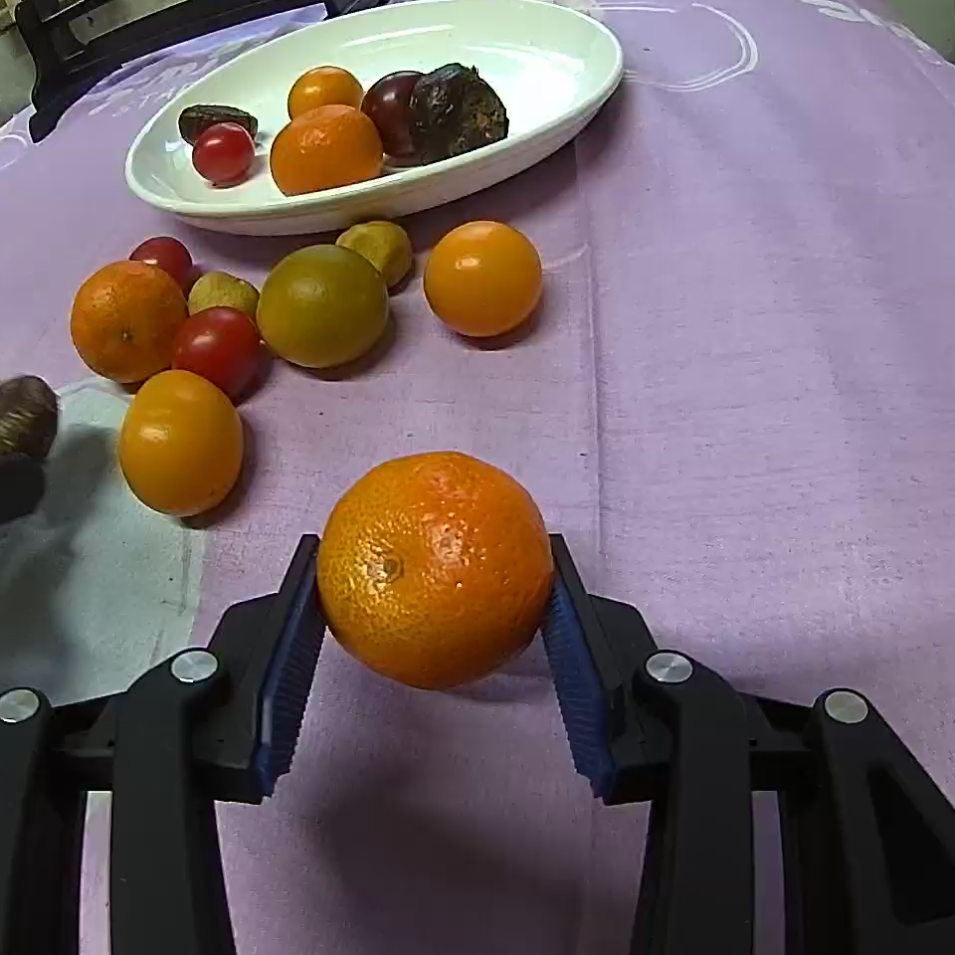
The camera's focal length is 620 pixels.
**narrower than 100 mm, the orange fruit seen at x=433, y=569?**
yes

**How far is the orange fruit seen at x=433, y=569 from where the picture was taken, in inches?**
3.8 in

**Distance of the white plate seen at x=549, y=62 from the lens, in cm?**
29.3 cm

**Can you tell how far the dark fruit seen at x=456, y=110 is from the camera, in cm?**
21.6 cm

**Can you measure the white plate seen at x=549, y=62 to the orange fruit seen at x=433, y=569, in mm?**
294 mm

